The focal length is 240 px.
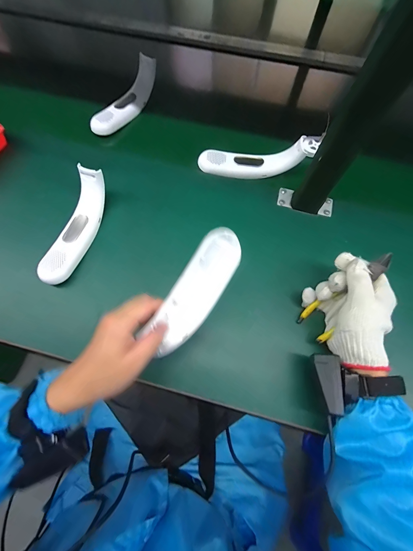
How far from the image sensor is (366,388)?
11.21 inches

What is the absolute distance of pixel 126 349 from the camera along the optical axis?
0.817ft

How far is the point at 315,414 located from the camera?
34.5 cm

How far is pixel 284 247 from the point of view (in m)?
0.44

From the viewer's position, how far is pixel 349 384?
0.28m

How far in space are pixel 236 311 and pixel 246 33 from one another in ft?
4.60

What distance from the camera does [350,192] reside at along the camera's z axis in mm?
628

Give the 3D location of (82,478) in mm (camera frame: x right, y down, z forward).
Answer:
(-227, 372, 434)

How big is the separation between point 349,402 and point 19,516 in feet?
2.53

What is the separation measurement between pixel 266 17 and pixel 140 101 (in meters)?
1.05

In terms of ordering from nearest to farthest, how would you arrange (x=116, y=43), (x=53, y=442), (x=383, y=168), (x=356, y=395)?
(x=53, y=442) < (x=356, y=395) < (x=383, y=168) < (x=116, y=43)

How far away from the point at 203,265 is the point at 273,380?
0.820 feet

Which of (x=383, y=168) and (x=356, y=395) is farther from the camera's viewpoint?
(x=383, y=168)

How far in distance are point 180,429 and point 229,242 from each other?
0.43 meters

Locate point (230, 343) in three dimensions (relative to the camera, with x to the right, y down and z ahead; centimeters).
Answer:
(4.5, 12.8, 44.3)

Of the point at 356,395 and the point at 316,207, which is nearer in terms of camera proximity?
the point at 356,395

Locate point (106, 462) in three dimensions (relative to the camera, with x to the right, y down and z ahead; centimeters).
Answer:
(-18.2, 34.1, 43.3)

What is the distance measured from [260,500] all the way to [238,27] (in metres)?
1.71

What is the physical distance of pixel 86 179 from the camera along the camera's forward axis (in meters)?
0.40

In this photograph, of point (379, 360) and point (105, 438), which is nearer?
point (379, 360)

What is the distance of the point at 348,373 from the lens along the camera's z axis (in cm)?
28.6

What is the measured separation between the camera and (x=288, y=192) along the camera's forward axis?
45.4cm

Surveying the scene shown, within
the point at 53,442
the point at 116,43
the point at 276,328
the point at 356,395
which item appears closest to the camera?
the point at 53,442
